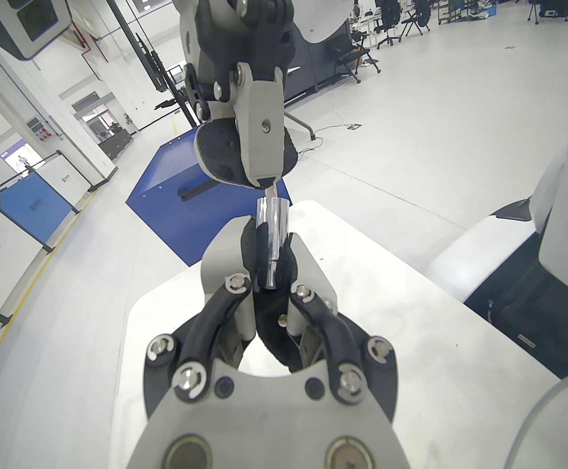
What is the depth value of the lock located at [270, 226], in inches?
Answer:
4.5 inches
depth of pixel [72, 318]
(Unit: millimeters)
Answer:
1718 millimeters
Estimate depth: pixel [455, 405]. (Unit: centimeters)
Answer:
22.2 centimeters
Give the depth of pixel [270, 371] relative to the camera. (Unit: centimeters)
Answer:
33.0 centimeters
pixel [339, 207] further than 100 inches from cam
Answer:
no
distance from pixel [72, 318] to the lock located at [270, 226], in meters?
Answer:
2.447 meters
